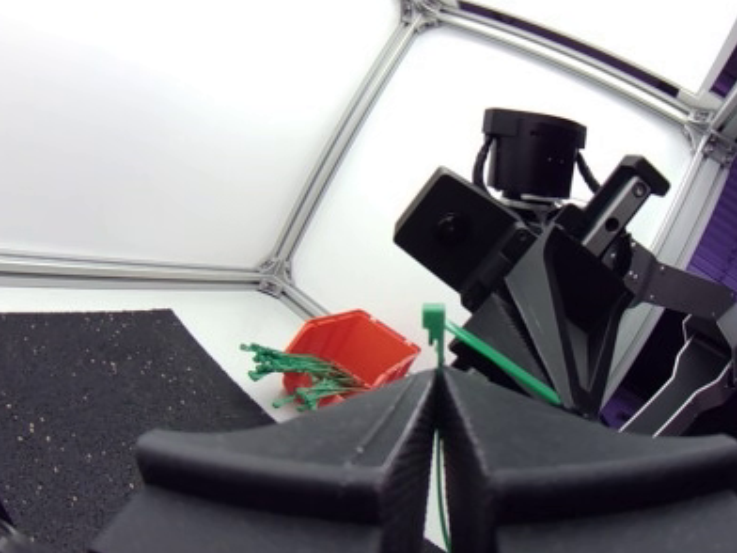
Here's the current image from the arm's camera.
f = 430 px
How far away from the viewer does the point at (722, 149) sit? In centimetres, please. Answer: 55.3 centimetres
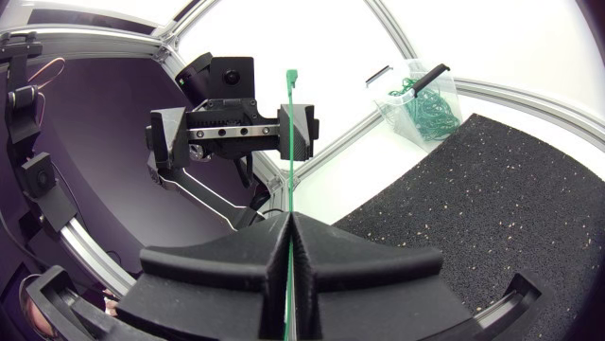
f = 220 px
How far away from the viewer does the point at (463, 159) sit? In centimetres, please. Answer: 34.2 centimetres
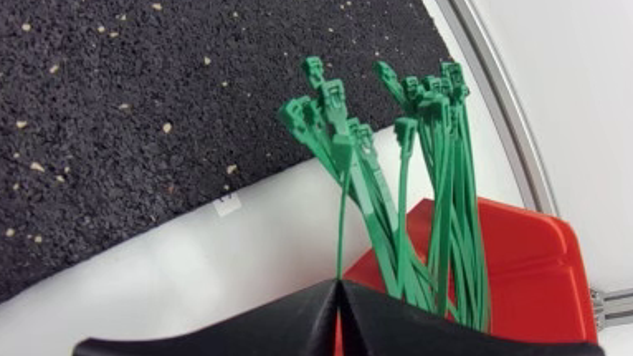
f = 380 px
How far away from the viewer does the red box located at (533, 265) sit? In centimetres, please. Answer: 18.7 centimetres
